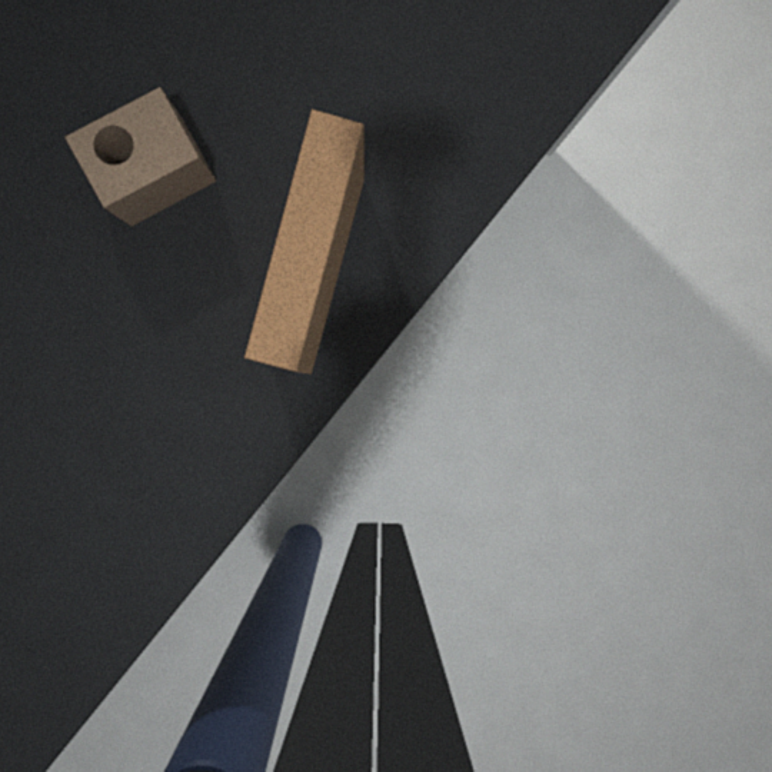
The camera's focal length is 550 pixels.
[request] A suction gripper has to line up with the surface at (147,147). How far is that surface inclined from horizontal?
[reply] approximately 0°
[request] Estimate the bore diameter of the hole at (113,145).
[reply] approximately 3.1 centimeters
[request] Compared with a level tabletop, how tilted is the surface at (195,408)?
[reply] approximately 0°
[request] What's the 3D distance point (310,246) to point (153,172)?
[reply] approximately 15.7 centimeters
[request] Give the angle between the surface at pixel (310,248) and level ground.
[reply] approximately 0°
